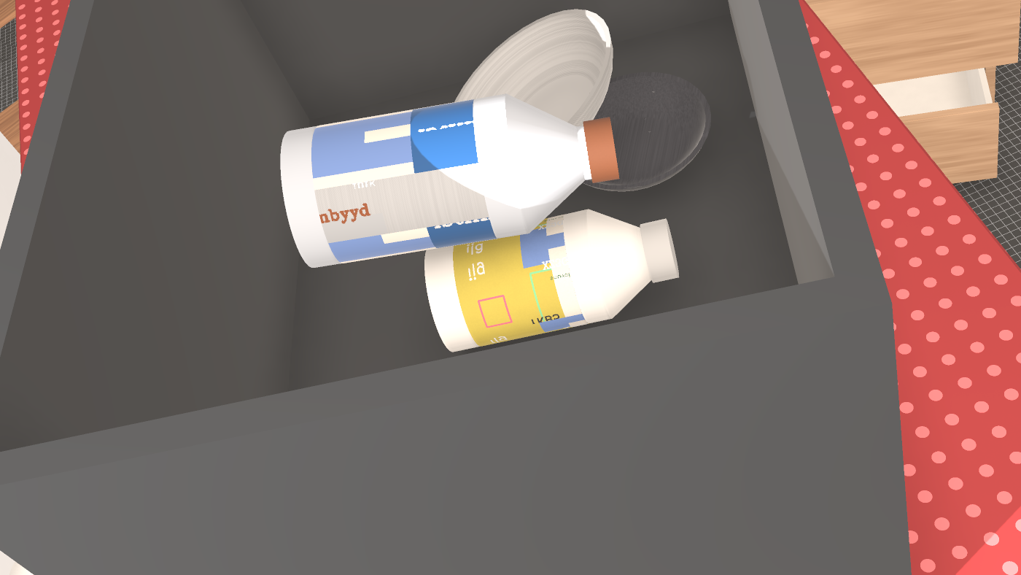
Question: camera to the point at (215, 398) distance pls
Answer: 0.572 metres

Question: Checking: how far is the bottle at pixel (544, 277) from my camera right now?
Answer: 0.591 metres

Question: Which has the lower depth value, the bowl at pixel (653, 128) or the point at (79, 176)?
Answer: The point at (79, 176)

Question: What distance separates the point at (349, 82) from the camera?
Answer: 0.769 metres

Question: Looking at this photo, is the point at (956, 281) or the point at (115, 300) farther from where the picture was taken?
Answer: The point at (956, 281)

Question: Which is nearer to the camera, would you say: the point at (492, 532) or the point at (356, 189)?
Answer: The point at (492, 532)

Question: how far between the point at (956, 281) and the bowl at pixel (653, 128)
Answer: 0.193 metres

